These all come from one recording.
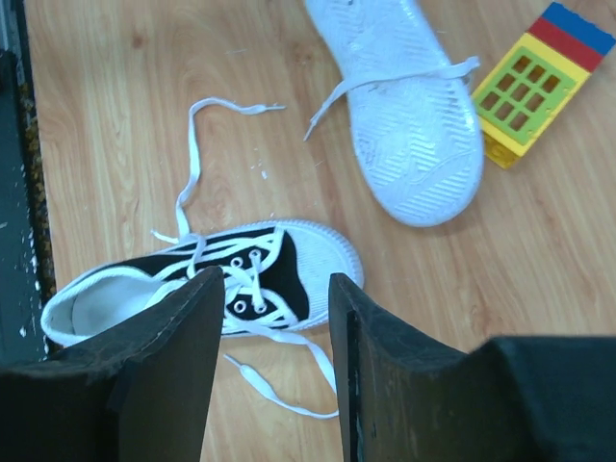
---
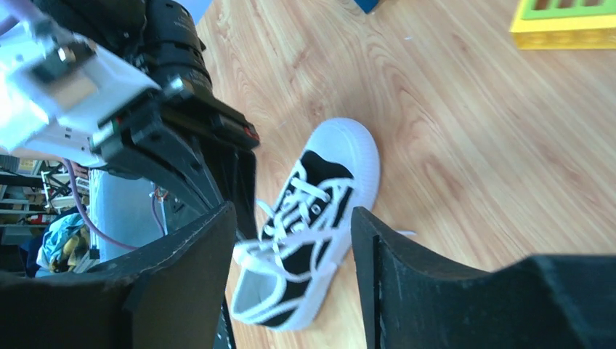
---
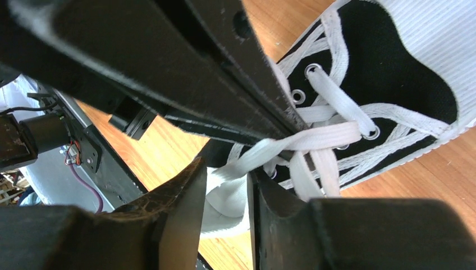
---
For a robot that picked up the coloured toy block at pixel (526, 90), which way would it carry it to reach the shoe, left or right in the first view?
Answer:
Left.
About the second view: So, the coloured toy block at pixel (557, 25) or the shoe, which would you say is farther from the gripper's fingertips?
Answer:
The coloured toy block.
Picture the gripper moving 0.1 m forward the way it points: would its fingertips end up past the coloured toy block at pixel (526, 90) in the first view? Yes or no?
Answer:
No.
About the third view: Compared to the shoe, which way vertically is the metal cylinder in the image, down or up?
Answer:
Down.
